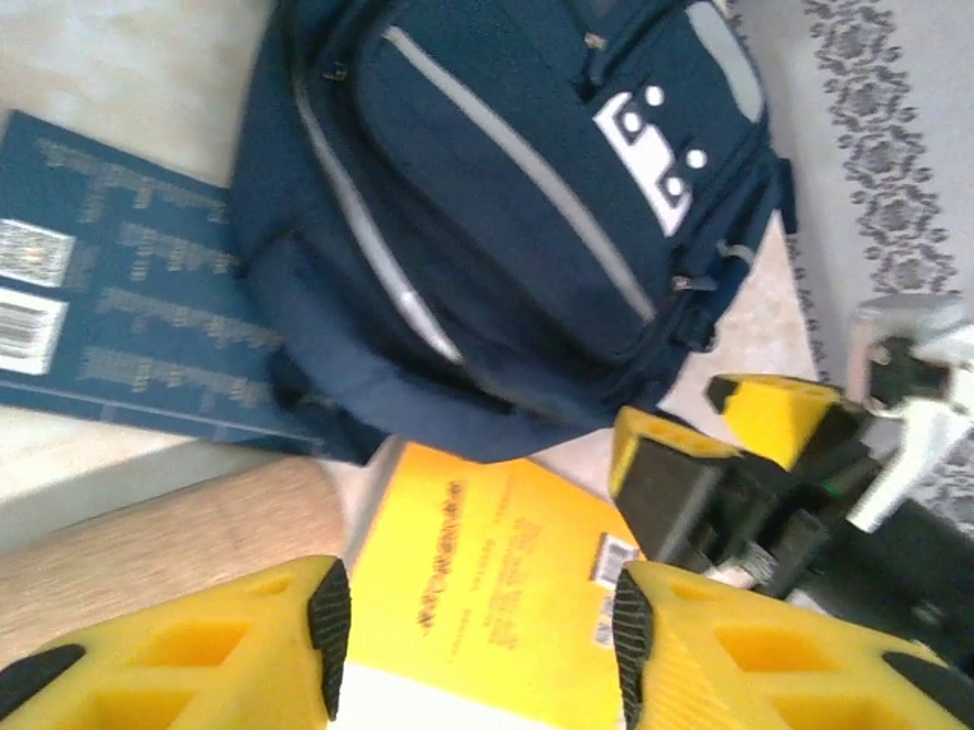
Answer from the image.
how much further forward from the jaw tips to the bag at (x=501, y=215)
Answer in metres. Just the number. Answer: 0.251
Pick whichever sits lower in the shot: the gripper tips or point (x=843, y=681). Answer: point (x=843, y=681)
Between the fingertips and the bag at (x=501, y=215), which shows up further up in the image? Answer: the bag at (x=501, y=215)
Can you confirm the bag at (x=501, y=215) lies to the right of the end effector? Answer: yep
